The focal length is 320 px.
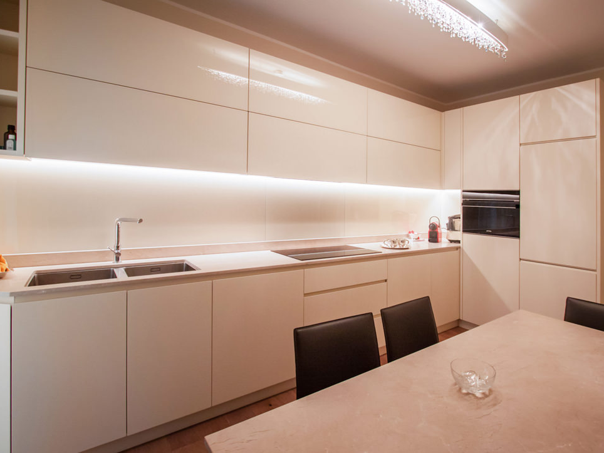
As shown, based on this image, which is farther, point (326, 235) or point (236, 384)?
point (326, 235)

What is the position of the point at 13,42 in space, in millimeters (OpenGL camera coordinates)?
(-1585, 1014, -1789)

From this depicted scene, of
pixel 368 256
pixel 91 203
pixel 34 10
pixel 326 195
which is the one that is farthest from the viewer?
pixel 326 195

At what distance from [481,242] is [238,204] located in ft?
8.43

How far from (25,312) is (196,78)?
165 cm

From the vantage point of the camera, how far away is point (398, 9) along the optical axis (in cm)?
234

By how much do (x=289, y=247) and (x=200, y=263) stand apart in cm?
95

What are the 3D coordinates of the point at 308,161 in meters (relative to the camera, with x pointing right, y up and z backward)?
(0.06, 0.55, -2.71)

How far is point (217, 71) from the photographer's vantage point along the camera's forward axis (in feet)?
7.34

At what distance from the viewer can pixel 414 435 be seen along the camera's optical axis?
0.81 metres

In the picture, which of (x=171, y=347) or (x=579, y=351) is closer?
(x=579, y=351)

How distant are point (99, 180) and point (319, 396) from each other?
2.01 m

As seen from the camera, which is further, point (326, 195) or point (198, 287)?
point (326, 195)

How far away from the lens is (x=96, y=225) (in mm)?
2143

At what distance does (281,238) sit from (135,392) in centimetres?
159

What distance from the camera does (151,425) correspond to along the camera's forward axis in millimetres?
1784

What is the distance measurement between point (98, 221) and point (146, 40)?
3.94ft

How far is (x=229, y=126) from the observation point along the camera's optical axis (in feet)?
7.57

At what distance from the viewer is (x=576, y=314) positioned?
1727 mm

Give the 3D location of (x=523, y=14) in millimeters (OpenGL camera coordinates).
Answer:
(1680, 1609, -2341)

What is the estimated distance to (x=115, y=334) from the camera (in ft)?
5.51

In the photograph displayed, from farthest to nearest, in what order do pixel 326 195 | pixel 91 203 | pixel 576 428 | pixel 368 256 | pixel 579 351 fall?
pixel 326 195
pixel 368 256
pixel 91 203
pixel 579 351
pixel 576 428

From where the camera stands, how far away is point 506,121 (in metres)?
3.15
